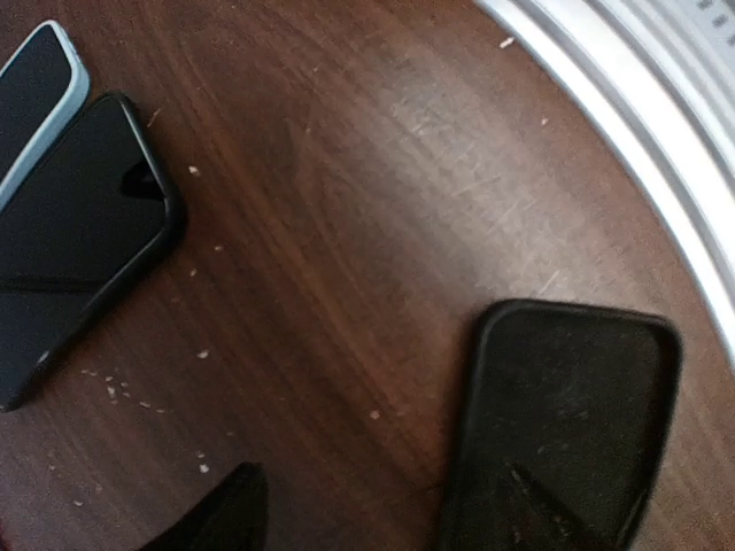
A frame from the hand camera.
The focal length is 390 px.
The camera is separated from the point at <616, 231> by 11.1 cm.
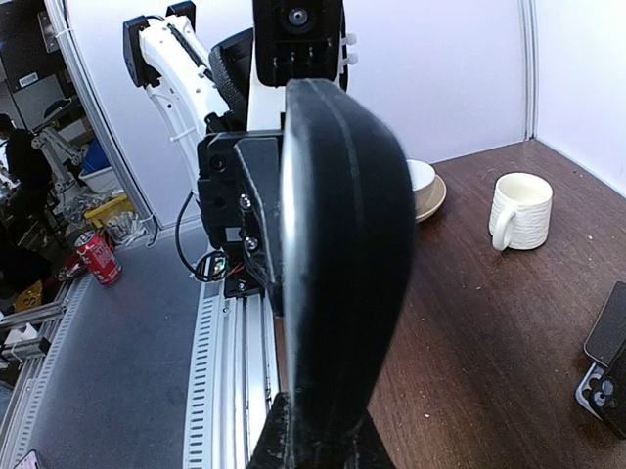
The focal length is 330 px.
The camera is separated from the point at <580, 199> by 49.3 cm.
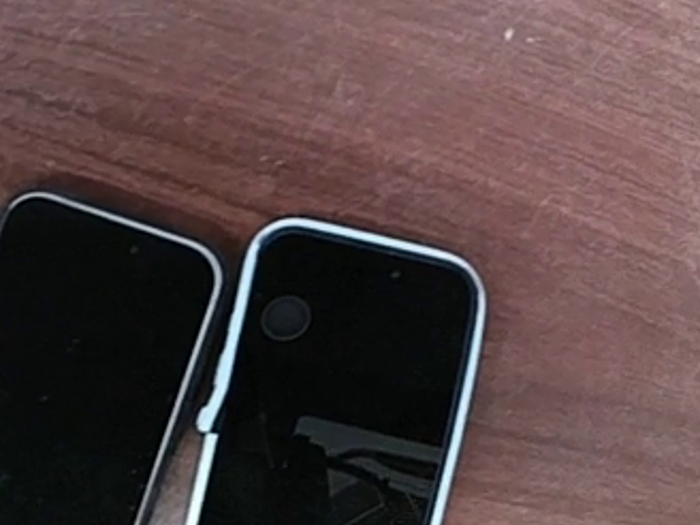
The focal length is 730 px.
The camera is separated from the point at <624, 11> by 27.3 cm.
